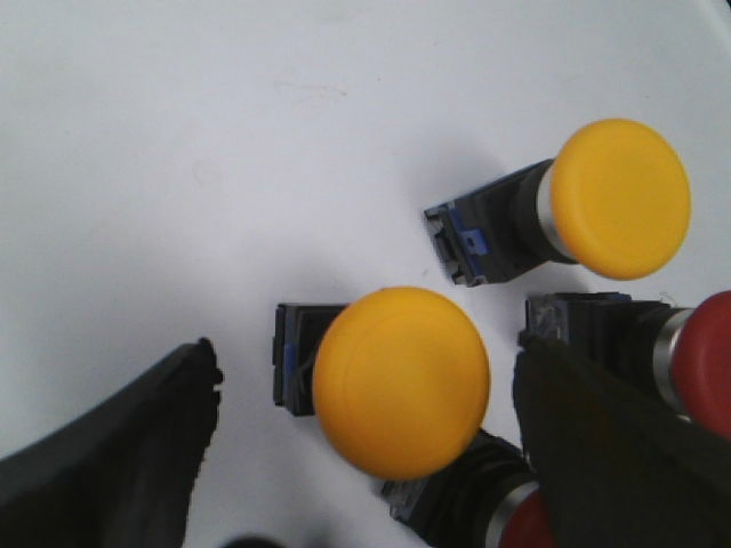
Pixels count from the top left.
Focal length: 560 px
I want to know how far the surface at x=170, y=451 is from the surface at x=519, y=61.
I'd say 0.185 meters.
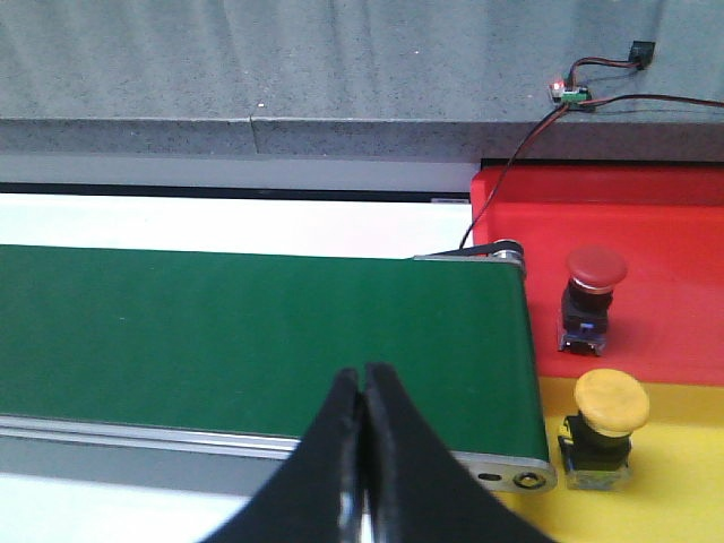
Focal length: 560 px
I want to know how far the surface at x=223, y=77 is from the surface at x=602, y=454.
I'd say 0.513 meters.
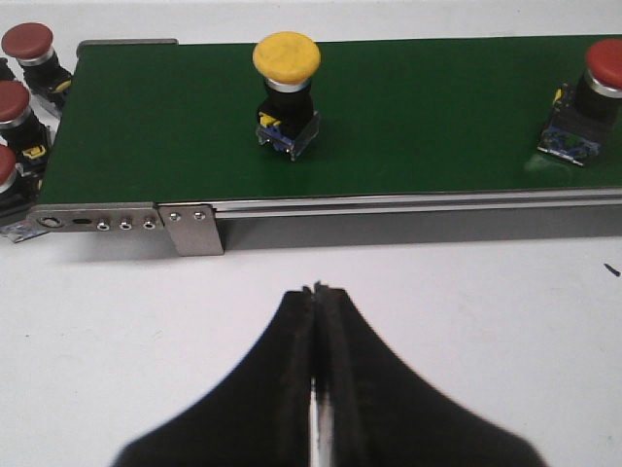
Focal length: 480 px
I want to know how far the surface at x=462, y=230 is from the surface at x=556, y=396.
I'd say 0.131 meters.
